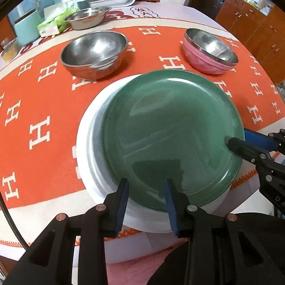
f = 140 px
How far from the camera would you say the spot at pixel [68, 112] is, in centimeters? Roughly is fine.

19 cm.

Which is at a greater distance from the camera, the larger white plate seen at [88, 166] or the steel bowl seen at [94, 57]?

The steel bowl.

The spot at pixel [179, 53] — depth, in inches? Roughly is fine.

10 in.

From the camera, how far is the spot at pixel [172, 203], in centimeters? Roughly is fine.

8 cm.

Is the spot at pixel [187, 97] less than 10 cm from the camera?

No.

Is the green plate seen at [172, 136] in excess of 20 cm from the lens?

No.

